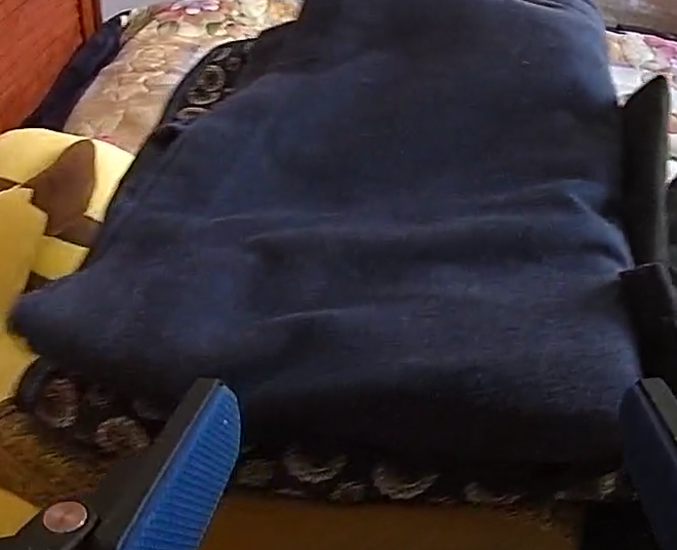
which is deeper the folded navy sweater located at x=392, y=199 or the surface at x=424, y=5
surface at x=424, y=5

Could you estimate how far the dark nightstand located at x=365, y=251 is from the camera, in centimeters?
No dark nightstand visible

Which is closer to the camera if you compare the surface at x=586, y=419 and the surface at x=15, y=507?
surface at x=586, y=419

